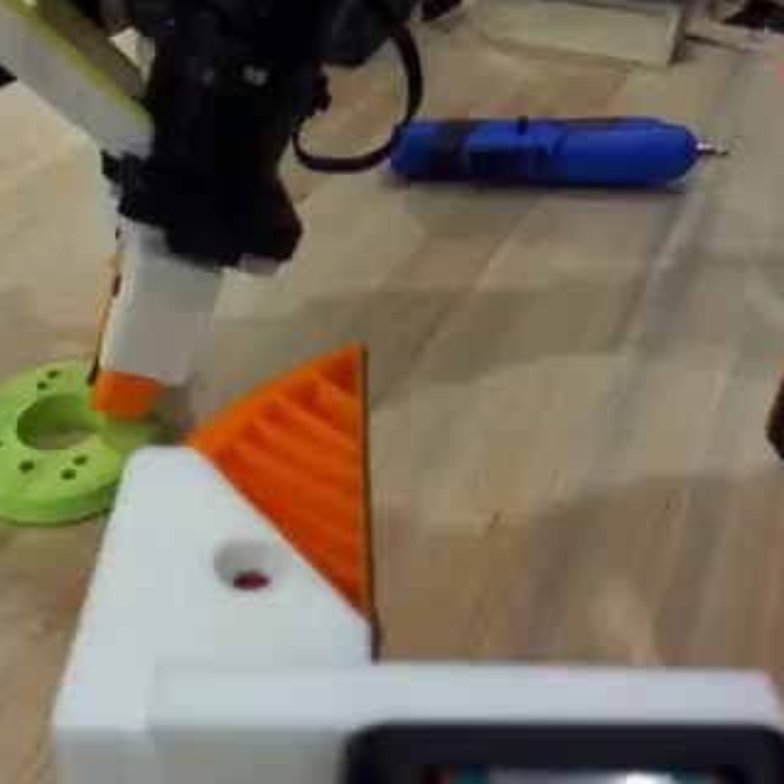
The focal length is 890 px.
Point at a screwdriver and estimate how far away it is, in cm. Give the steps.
Position in the image: (608, 153)
Opposite edges: (557, 119), (557, 185)
Apparent span = 185 - 119 = 66 px
Actual span: about 4.4 cm
Depth = focal length * actual span / apparent span = 890 * 4.4 / 66 = 59.3 cm
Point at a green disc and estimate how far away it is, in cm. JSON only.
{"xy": [45, 450], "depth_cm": 38.4}
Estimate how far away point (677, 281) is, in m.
0.528
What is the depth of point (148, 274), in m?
0.323
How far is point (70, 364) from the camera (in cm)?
42.8
